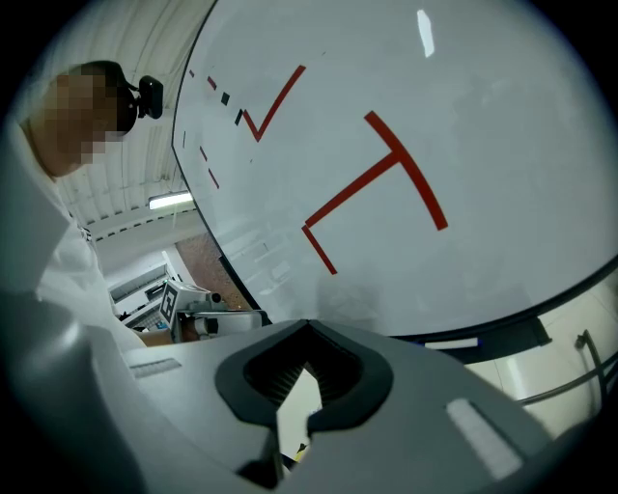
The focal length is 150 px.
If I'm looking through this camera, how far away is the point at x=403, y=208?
about 12.0 cm
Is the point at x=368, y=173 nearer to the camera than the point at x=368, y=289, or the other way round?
the point at x=368, y=173
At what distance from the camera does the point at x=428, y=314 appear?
about 14.2 cm
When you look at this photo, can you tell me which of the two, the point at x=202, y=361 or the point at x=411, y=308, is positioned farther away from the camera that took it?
the point at x=411, y=308
